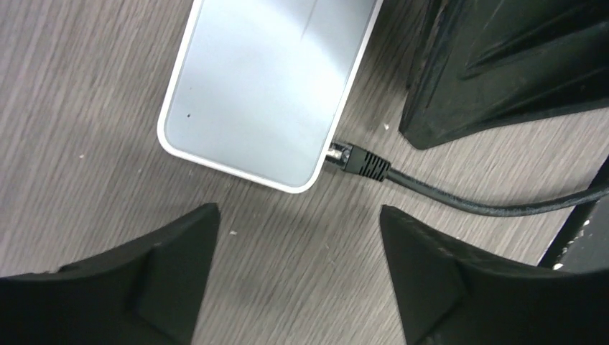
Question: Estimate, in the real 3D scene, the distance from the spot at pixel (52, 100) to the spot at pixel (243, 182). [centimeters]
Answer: 9.2 cm

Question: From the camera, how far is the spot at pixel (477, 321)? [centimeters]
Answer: About 6.9 cm from the camera.

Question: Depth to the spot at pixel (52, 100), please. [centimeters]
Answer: About 13.7 cm from the camera.

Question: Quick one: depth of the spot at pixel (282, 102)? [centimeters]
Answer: Maybe 12.8 cm.

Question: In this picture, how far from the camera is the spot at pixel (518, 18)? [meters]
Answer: Close to 0.084 m.

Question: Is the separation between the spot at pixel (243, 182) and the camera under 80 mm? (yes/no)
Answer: No.

